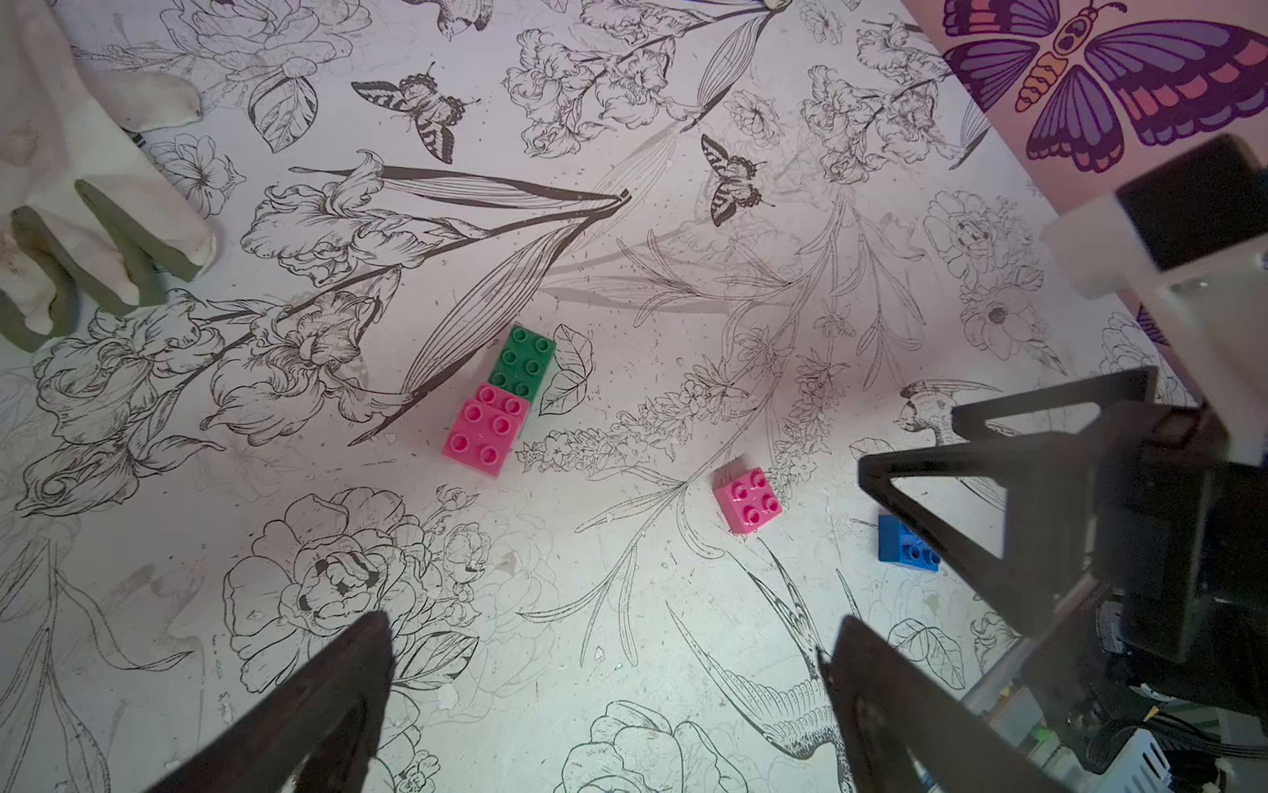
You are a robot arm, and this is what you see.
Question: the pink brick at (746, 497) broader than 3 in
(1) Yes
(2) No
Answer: 2

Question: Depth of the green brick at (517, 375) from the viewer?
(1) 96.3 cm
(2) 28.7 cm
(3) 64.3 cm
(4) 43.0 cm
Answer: 2

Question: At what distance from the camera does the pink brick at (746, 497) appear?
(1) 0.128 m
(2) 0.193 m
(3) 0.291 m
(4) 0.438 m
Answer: 3

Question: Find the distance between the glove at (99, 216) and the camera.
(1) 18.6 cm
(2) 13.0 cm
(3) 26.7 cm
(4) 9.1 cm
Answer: 3

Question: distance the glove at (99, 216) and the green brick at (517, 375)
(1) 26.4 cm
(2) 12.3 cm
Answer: 1

